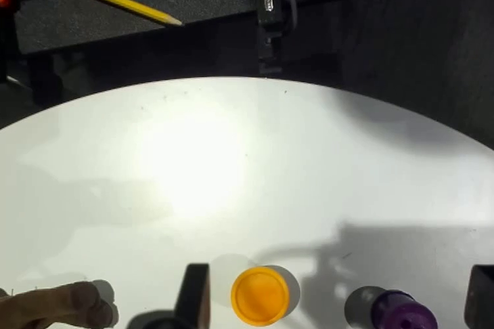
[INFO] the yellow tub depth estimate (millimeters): 405
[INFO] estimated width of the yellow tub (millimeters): 49
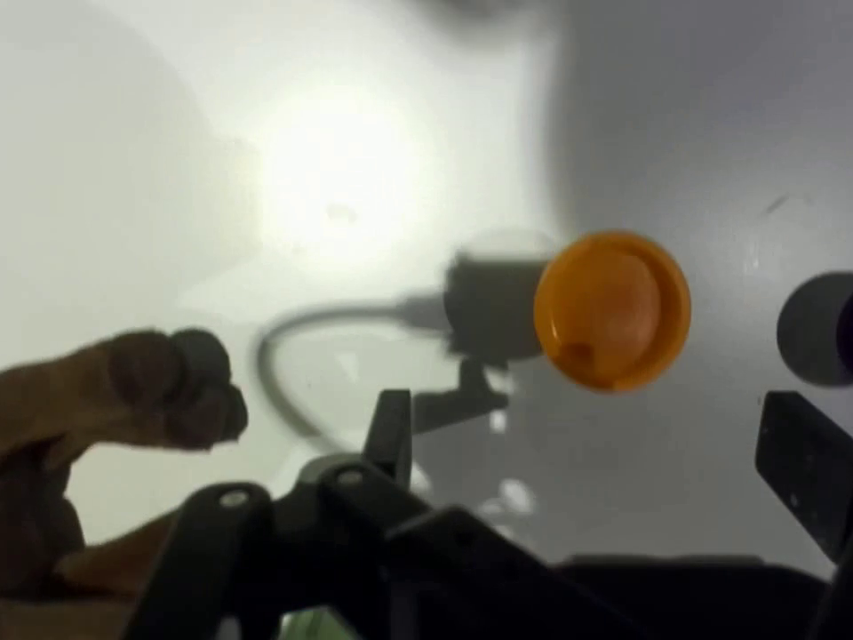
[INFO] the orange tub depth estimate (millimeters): 211
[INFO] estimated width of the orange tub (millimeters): 50
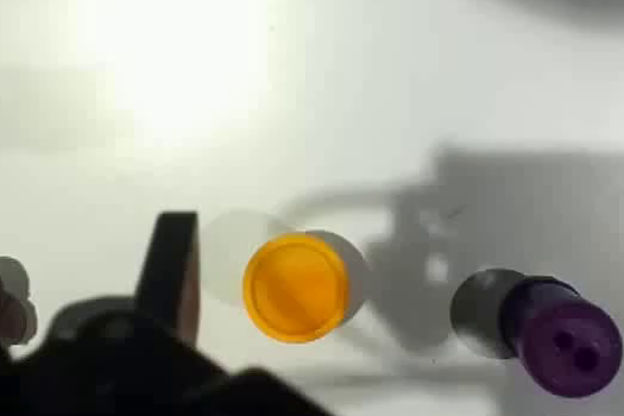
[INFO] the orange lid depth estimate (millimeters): 401
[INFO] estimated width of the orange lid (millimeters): 48
